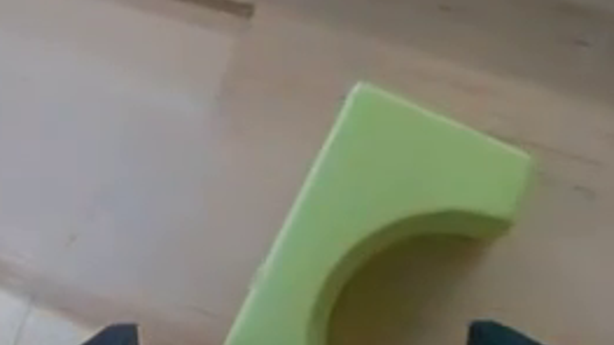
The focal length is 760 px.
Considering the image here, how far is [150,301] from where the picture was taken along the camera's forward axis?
5.47 inches

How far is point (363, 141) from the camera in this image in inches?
4.53

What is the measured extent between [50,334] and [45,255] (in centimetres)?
1.5

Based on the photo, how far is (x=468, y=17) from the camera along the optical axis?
0.466 feet

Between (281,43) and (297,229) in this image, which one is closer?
(297,229)

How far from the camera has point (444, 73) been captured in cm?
14.0

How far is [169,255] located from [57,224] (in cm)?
2.4

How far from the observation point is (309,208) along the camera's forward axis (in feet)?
0.371

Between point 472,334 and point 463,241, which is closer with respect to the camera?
point 472,334

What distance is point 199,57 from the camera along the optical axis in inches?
5.77

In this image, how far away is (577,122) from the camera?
13.6cm

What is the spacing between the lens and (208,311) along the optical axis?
0.451 feet

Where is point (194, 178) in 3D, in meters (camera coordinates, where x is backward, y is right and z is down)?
(-0.142, -0.021, 0.001)

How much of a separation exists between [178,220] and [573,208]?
0.070 m

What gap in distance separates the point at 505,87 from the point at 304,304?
0.187 feet

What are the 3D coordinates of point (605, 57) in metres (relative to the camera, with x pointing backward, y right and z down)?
(-0.138, 0.051, -0.020)

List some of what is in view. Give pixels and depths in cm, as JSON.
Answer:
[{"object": "green arch block", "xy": [288, 318], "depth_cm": 10.9}]
